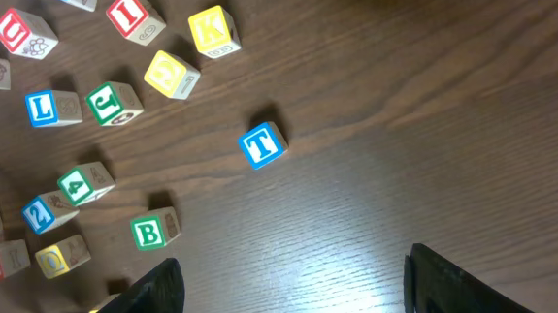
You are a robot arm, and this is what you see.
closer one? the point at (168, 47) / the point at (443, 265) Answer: the point at (443, 265)
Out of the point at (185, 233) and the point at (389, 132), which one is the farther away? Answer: the point at (185, 233)
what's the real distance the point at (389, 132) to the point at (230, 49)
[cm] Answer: 15.7 cm
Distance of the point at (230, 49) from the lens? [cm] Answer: 27.8 cm
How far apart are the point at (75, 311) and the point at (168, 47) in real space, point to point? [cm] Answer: 31.0 cm
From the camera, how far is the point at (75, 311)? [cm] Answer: 35.5 cm
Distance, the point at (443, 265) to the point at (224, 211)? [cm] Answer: 25.1 cm
